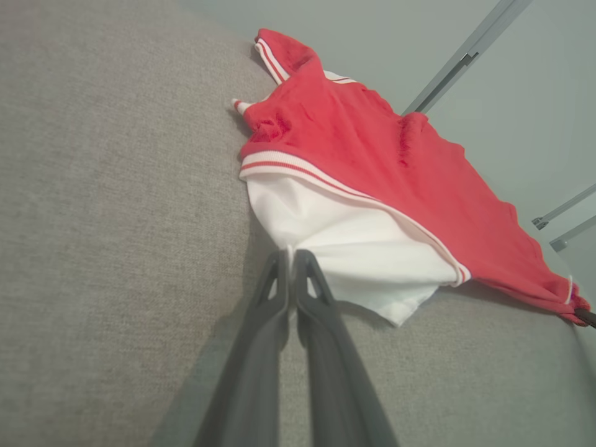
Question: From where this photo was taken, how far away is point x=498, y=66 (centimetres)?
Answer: Around 74.2 centimetres

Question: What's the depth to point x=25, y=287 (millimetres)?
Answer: Around 93 millimetres

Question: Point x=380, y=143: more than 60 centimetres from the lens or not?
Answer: No

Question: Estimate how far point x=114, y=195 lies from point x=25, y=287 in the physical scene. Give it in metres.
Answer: Around 0.047 metres

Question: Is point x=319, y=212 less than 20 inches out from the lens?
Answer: Yes

